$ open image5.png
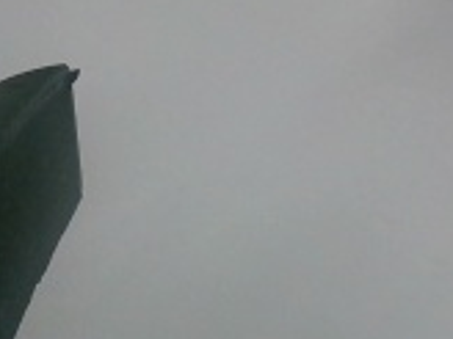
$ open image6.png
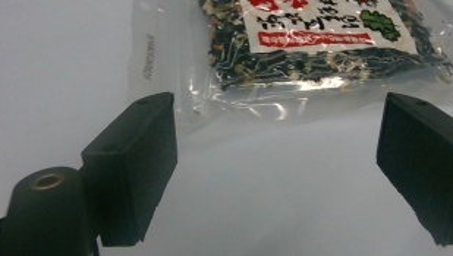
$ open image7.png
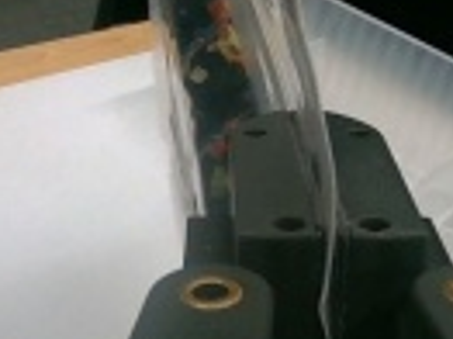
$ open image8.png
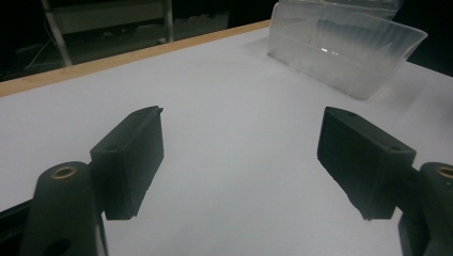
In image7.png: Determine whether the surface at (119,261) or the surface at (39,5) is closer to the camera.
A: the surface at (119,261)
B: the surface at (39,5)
A
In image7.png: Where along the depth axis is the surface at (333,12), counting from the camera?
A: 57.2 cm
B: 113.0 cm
A
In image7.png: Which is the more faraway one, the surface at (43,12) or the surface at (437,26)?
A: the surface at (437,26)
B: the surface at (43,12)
B
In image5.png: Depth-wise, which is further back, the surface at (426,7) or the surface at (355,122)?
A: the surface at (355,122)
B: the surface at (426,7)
B
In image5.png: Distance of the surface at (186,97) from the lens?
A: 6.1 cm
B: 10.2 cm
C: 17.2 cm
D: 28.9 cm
D
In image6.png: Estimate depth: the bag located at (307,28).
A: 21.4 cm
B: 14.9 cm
A
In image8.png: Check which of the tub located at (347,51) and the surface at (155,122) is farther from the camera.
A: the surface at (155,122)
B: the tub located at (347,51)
B
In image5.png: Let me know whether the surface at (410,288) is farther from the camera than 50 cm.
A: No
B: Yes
A
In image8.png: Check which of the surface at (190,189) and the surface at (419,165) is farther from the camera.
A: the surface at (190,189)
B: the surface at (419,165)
B
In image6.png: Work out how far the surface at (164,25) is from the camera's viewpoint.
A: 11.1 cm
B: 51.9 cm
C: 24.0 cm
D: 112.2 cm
C
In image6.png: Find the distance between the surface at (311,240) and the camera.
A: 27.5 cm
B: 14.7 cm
B
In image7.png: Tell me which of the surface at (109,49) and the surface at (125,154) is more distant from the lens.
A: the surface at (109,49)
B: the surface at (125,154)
A
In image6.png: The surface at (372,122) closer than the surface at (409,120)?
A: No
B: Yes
A
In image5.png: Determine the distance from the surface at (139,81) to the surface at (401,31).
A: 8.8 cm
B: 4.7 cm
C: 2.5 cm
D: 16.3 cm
D
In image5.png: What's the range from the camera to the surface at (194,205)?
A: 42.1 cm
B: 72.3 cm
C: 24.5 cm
C
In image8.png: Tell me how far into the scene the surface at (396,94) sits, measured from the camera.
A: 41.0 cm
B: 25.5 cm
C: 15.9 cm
A
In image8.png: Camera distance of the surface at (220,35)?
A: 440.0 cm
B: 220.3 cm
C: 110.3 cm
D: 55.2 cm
D
